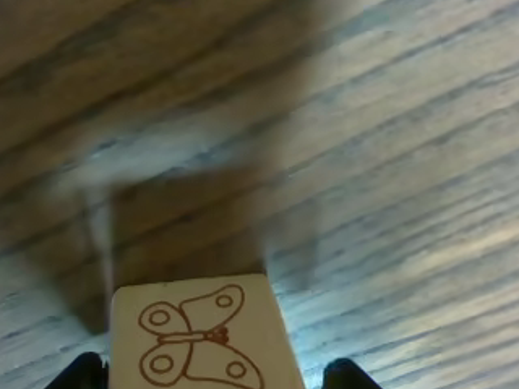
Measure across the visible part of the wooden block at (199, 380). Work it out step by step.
True span ≈ 3.0 cm
Endpoints: (109, 380), (300, 380)
Apparent span = 300 − 109 = 191 px
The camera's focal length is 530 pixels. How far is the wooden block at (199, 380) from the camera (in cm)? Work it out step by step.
Distance = focal length × true span / apparent span = 530 × 3.0 / 191 = 8.3 cm
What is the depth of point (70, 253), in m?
0.094
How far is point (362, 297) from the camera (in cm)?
11.1
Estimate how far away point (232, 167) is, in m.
0.091
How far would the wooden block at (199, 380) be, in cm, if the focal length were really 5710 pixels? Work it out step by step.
Distance = focal length × true span / apparent span = 5710 × 3.0 / 191 = 89.7 cm
